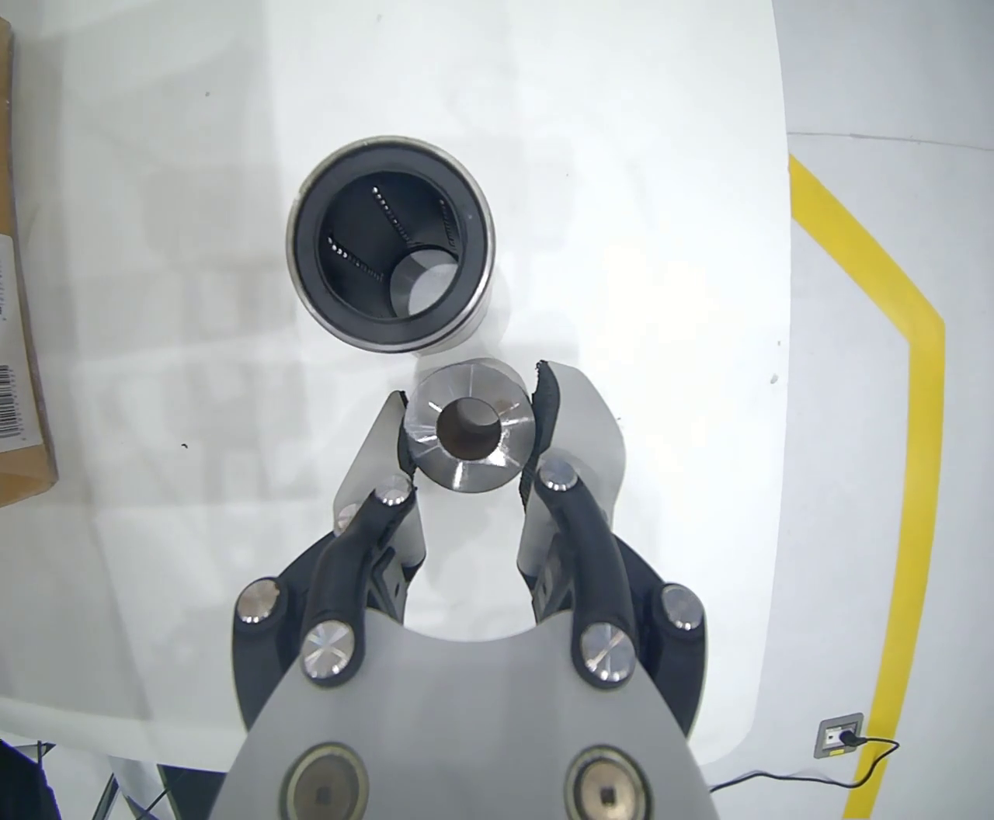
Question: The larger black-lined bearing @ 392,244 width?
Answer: 5.1 cm

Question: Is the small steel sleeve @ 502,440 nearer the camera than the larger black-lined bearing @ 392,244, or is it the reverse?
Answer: the small steel sleeve

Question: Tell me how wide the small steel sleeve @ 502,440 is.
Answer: 3.6 cm

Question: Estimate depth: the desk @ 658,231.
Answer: 15.0 cm

